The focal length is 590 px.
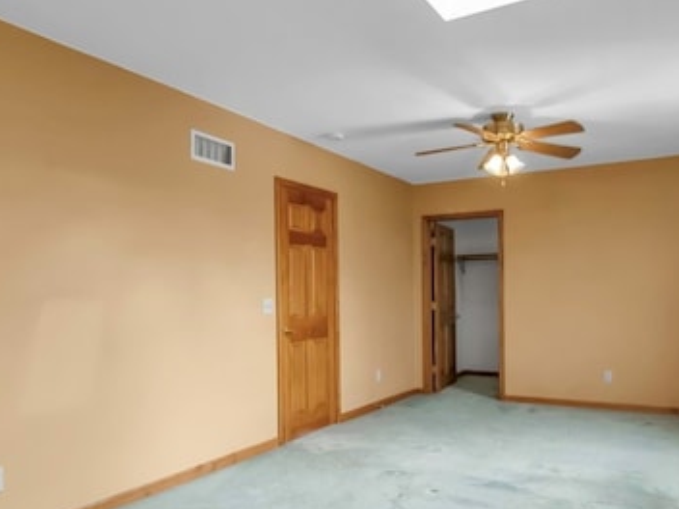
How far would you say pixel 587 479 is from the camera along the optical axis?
11.6ft

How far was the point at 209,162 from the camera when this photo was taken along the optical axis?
4162 millimetres

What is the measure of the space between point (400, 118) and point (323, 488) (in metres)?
2.67

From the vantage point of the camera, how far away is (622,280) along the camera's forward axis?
19.0 ft

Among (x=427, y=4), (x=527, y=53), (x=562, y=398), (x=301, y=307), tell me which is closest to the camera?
(x=427, y=4)

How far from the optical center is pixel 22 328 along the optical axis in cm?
293

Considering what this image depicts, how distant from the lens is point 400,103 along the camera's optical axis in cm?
409

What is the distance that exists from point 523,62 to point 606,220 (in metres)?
3.08

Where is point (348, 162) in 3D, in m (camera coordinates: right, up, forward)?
(0.09, 0.85, 5.71)

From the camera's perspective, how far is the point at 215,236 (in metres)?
4.16

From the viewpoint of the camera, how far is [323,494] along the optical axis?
11.2ft

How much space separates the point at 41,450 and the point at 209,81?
2.33 metres

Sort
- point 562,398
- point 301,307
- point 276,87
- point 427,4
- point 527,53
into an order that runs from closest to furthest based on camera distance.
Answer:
point 427,4
point 527,53
point 276,87
point 301,307
point 562,398

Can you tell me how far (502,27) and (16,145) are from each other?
245 cm

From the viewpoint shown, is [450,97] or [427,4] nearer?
[427,4]

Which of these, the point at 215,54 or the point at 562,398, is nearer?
the point at 215,54

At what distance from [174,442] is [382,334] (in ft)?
9.59

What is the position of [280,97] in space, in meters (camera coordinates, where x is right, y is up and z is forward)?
(-0.38, 1.03, 4.05)

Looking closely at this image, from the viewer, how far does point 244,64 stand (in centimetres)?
351

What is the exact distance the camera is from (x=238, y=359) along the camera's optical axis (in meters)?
4.28

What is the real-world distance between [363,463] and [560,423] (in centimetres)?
216

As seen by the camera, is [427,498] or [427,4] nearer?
[427,4]

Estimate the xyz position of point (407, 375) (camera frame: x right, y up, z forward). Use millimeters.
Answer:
(796, -1399, 6624)
